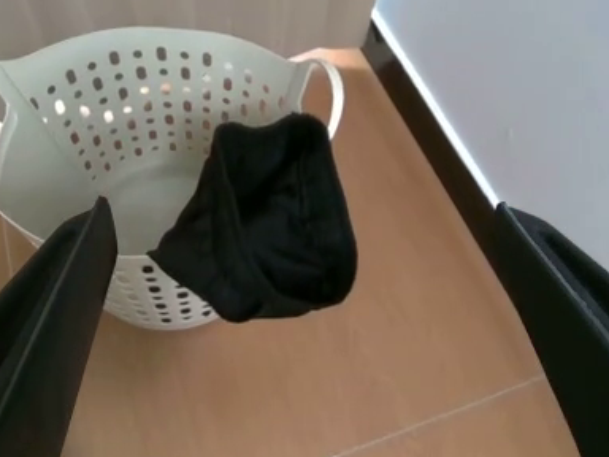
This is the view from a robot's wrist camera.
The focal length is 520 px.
**What's the as-the-crow-flies distance from the surface at (536, 200) to the surface at (460, 170)? In millimetres, please. Answer in JSON.**
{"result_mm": 192}

**The surface at (463, 189) and the surface at (168, 246): which of them is farther from the lens? Answer in JSON.**
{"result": "surface at (463, 189)"}

**Is it more than 860 millimetres from the camera to the surface at (283, 10)? Answer in JSON.**
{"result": true}

